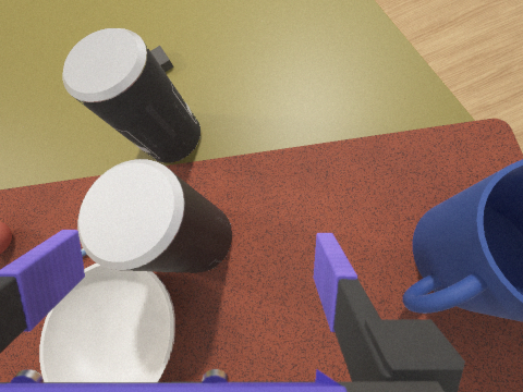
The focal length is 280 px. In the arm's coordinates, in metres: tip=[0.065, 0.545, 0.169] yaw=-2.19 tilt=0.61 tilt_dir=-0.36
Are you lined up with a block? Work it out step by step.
Block: at (161, 58)
Where the gripper would land if lowered straight down: (255, 266)
Offset right in the picture ≈ -0.119 m
Offset up in the picture ≈ 0.241 m
Picture right, in the arm's axes = (cos(yaw), sin(yaw)) = (cos(-2.19), sin(-2.19)) = (-0.580, -0.814)
Picture up, in the arm's axes = (-sin(yaw), cos(yaw)) = (0.814, -0.580)
Move = offset right * picture right + offset up * picture up = -0.119 * (-0.580, -0.814) + 0.241 * (0.814, -0.580) = (0.265, -0.043) m
Target = tip + move = (0.065, 0.545) + (0.265, -0.043) = (0.330, 0.502) m
Length of the move = sqrt(0.265^2 + (-0.043)^2) = 0.268 m
Lined up (within 0.02 m)? 0.268 >= 0.02, so no
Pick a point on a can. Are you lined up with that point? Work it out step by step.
Can: at (151, 222)
Where the gripper would land if lowered straight down: (255, 266)
Offset right in the picture ≈ -0.038 m
Offset up in the picture ≈ 0.019 m
Picture right, in the arm's axes = (cos(yaw), sin(yaw)) = (cos(-2.19), sin(-2.19)) = (-0.580, -0.814)
Picture up, in the arm's axes = (-sin(yaw), cos(yaw)) = (0.814, -0.580)
Move = offset right * picture right + offset up * picture up = -0.038 * (-0.580, -0.814) + 0.019 * (0.814, -0.580) = (0.038, 0.020) m
Target = tip + move = (0.065, 0.545) + (0.038, 0.020) = (0.103, 0.565) m
Length of the move = sqrt(0.038^2 + 0.020^2) = 0.043 m
Lined up (within 0.02 m)? 0.043 >= 0.02, so no
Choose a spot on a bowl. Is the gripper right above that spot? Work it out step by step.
Bowl: at (109, 329)
Where the gripper would land if lowered straight down: (255, 266)
Offset right in the picture ≈ -0.132 m
Offset up in the picture ≈ -0.055 m
Picture right, in the arm's axes = (cos(yaw), sin(yaw)) = (cos(-2.19), sin(-2.19)) = (-0.580, -0.814)
Picture up, in the arm's axes = (-sin(yaw), cos(yaw)) = (0.814, -0.580)
Move = offset right * picture right + offset up * picture up = -0.132 * (-0.580, -0.814) + (-0.055) * (0.814, -0.580) = (0.032, 0.139) m
Target = tip + move = (0.065, 0.545) + (0.032, 0.139) = (0.097, 0.684) m
Length of the move = sqrt(0.032^2 + 0.139^2) = 0.143 m
Lined up (within 0.02 m)? 0.143 >= 0.02, so no
